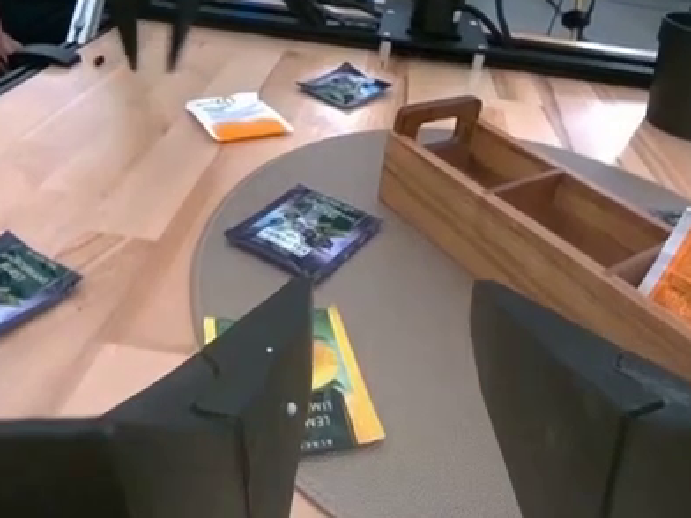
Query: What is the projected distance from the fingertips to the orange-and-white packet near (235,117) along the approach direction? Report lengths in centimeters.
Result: about 37.0 centimeters
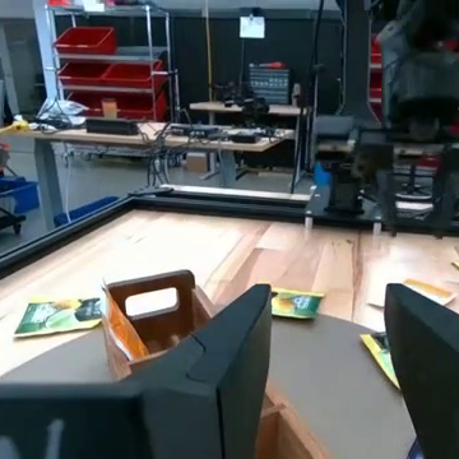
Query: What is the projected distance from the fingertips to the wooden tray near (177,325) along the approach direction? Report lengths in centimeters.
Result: about 19.8 centimeters
